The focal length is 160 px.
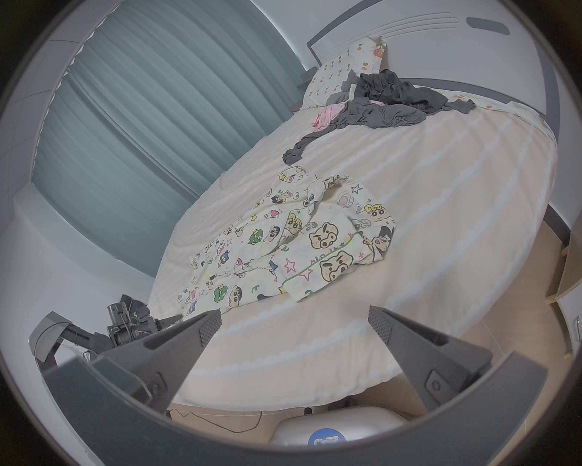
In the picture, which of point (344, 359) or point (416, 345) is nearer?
point (416, 345)

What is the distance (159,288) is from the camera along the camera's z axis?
72.7 cm

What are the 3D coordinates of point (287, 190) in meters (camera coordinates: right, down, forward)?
(-0.007, -0.112, 0.400)

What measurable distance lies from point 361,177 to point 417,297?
0.839ft

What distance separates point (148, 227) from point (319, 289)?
2.184m

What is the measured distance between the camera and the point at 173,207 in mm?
1502

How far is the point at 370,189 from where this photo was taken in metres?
0.282

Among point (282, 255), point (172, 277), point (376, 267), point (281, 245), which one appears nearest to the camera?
point (376, 267)

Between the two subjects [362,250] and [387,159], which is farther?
[387,159]

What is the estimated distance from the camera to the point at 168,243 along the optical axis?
1159 millimetres

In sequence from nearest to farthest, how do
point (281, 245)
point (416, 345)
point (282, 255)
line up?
point (416, 345) < point (282, 255) < point (281, 245)

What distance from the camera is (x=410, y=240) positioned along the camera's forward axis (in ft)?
0.617

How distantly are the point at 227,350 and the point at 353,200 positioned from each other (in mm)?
386

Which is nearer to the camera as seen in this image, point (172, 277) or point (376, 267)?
point (376, 267)

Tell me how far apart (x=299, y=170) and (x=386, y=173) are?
0.251 m

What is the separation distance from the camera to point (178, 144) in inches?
45.98

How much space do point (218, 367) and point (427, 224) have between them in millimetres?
452

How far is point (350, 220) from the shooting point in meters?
0.257

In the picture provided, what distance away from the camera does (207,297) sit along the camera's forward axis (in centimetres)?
36.9

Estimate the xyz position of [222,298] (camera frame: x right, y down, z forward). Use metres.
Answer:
(-0.160, 0.151, 0.333)

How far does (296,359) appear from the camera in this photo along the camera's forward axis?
187mm

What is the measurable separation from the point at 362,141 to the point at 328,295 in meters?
0.418

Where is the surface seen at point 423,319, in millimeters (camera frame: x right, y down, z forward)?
(155, 101, 134)
